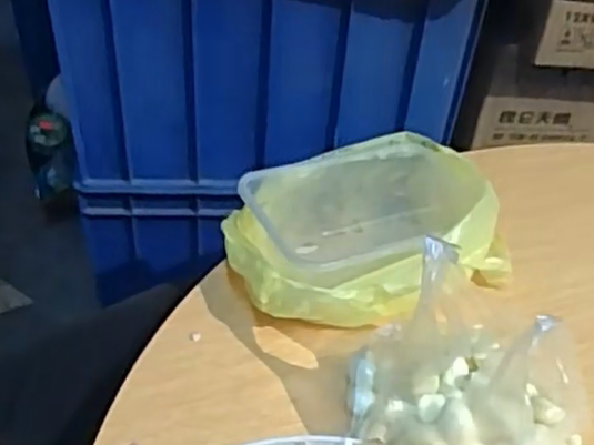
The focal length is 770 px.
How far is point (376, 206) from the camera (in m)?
0.575
